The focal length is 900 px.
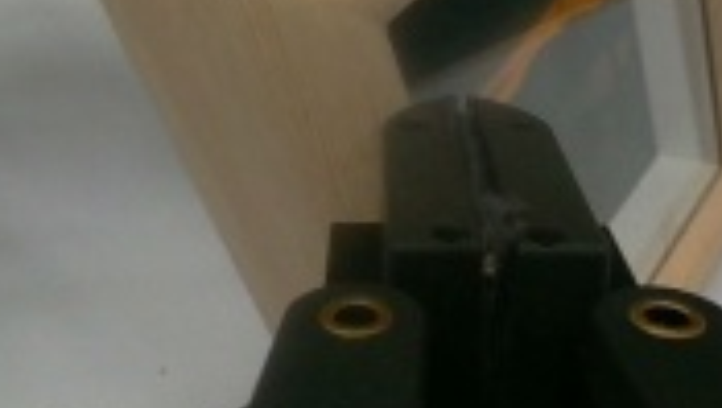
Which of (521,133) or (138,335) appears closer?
(521,133)

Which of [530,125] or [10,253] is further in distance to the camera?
[10,253]

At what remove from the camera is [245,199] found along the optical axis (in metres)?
0.103

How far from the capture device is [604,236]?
7.7cm

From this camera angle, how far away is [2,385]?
0.188m

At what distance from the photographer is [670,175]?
0.193 meters

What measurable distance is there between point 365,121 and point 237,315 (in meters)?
0.114

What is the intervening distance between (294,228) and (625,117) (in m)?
0.099

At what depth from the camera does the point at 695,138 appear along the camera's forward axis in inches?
7.68

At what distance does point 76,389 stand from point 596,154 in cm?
11.5

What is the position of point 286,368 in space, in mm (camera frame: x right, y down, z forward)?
(-5, 12, 66)

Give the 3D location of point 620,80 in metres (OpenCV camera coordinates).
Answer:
(0.050, -0.024, 0.172)

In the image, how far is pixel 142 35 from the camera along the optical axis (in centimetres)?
9.2

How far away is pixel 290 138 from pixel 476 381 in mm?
31

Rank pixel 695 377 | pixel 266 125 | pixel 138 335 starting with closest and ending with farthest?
pixel 695 377, pixel 266 125, pixel 138 335

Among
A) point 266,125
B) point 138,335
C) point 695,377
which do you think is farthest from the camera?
point 138,335

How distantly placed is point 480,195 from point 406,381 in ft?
0.081

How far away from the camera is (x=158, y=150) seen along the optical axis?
0.229 meters

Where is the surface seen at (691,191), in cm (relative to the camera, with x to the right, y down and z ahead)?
(7.2, -0.3, 19.5)

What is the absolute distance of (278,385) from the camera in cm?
6.4

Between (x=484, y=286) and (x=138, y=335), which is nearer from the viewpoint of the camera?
(x=484, y=286)

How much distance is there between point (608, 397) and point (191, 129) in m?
0.053

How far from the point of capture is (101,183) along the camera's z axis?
0.222m
